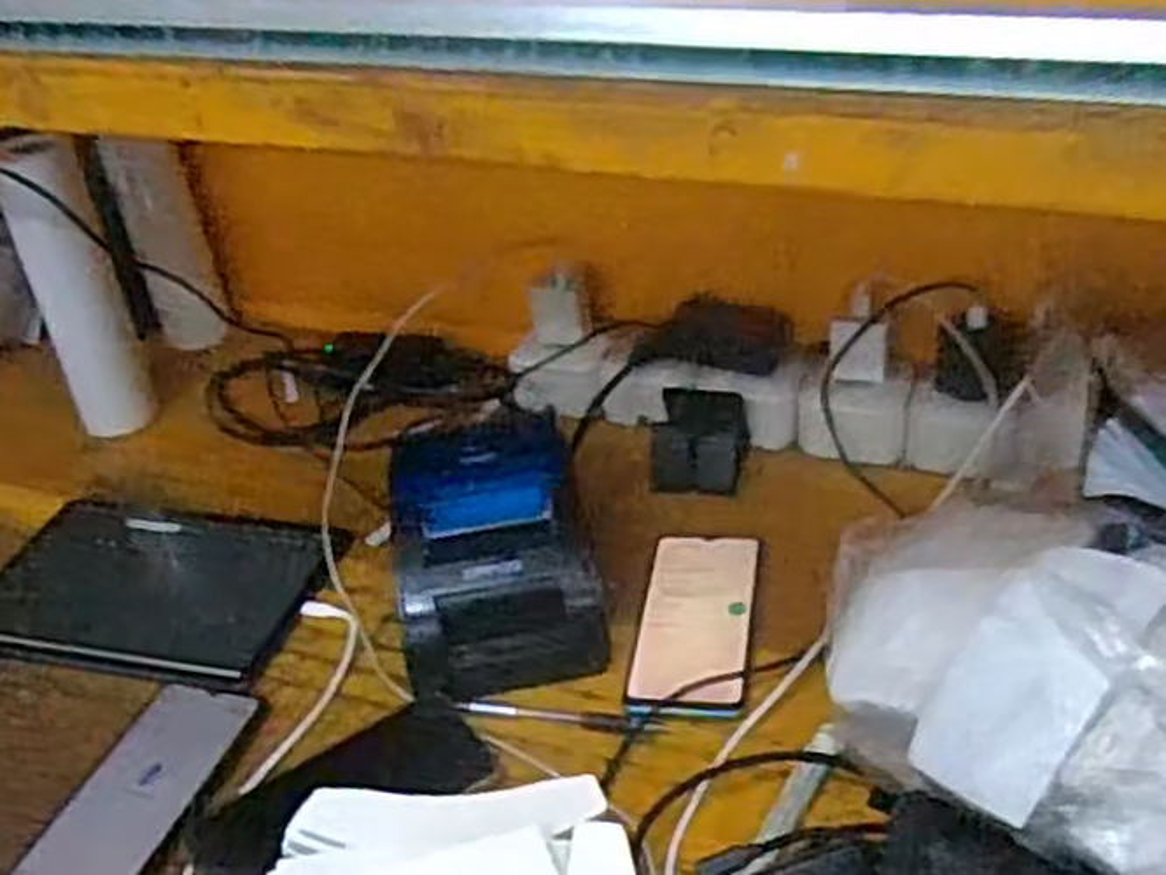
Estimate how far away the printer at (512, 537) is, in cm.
81.1
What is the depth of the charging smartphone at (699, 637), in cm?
81.4
